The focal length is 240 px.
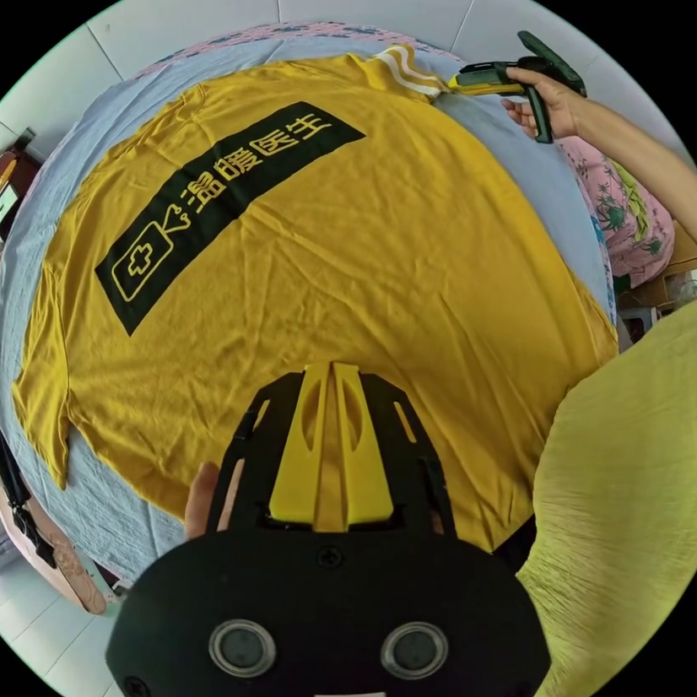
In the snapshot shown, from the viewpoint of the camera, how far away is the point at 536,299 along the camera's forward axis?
9.47 inches

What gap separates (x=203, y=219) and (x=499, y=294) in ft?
1.08

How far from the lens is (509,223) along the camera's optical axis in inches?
9.53

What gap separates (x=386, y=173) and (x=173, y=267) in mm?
251

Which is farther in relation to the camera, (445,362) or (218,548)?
(445,362)

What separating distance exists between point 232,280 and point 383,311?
0.474 ft

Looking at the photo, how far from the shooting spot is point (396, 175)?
23.0cm

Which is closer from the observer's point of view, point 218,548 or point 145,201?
point 218,548

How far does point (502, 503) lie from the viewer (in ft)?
0.72

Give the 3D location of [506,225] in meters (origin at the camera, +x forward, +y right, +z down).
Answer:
(0.241, 0.198, -0.156)

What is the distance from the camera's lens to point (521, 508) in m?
0.22

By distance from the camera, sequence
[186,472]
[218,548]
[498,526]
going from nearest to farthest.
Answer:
[218,548]
[186,472]
[498,526]

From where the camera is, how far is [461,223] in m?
0.23

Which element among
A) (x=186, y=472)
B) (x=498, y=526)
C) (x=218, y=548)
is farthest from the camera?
(x=498, y=526)

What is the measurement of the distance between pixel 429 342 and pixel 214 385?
204 mm

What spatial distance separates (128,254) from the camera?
0.636 feet

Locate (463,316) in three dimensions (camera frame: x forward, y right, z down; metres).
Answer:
(0.226, 0.116, -0.034)

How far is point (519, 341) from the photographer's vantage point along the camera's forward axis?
23.3 centimetres

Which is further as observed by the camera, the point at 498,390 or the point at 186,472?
the point at 498,390

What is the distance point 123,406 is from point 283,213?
0.874ft

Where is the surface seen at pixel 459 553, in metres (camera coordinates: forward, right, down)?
(0.043, 0.030, 0.051)

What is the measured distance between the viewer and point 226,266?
205mm

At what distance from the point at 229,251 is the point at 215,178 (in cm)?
10.4
